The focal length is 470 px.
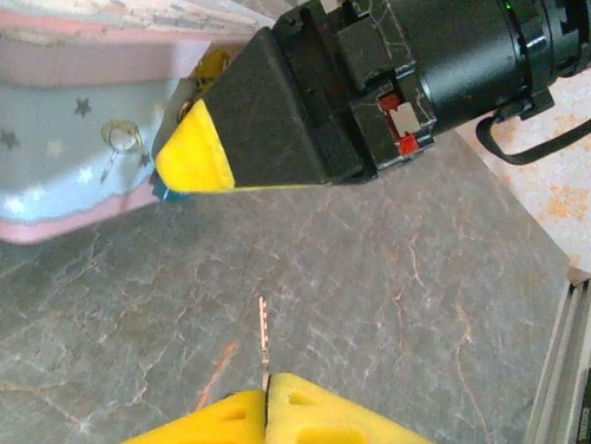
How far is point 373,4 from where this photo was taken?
0.459 feet

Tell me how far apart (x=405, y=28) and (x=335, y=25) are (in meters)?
0.02

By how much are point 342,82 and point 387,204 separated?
0.28 metres

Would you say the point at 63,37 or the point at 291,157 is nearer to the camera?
the point at 63,37

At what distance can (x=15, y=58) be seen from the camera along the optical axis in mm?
126

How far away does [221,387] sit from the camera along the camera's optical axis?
0.23m

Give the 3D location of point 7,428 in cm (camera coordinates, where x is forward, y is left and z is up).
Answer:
(16.8, 11.1, -7.9)

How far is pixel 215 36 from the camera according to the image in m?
0.19

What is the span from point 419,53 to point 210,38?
0.08m

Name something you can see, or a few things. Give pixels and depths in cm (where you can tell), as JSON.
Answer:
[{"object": "bench", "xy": [421, 299], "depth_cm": 38.4}, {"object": "pale blue tin", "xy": [19, 147], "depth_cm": 14.4}, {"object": "thin silver key", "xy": [264, 343]}, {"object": "tiny dark padlock", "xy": [161, 191], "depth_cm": 20.8}]

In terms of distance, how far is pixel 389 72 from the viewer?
0.14 metres

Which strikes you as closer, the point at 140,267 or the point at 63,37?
the point at 63,37

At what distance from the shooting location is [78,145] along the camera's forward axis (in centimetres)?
16.0

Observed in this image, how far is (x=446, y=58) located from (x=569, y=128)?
0.57 m

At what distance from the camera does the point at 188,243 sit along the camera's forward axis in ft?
0.89

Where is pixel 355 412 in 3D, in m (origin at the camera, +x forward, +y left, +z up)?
(0.077, -0.010, -0.032)

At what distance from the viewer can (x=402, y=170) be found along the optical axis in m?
0.50

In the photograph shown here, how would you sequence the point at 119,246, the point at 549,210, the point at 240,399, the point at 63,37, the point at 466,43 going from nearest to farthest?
the point at 240,399, the point at 63,37, the point at 466,43, the point at 119,246, the point at 549,210
